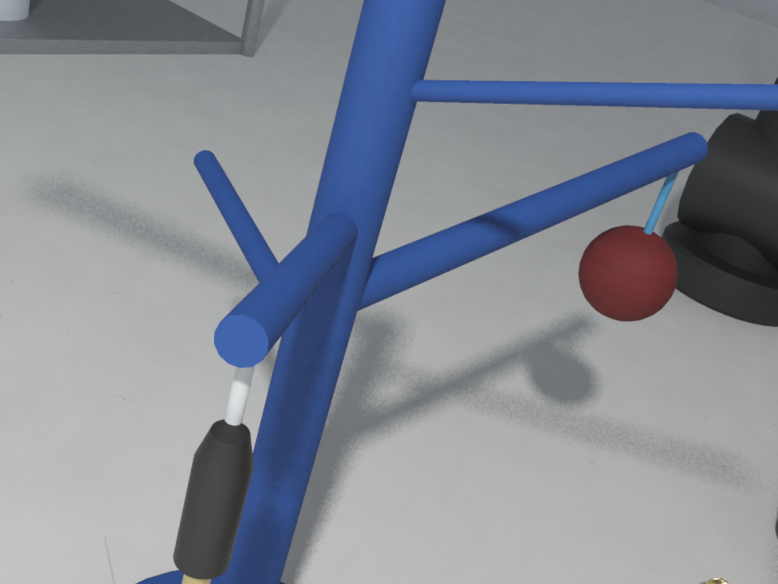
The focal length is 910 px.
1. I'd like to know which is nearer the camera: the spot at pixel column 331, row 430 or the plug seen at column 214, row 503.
plug seen at column 214, row 503
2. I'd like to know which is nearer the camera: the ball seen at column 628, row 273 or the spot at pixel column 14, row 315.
ball seen at column 628, row 273
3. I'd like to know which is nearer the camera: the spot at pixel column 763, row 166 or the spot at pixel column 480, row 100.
spot at pixel column 480, row 100
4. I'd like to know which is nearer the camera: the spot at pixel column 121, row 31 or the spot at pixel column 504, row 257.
spot at pixel column 504, row 257
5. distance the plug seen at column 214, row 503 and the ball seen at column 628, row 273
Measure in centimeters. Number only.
23.3
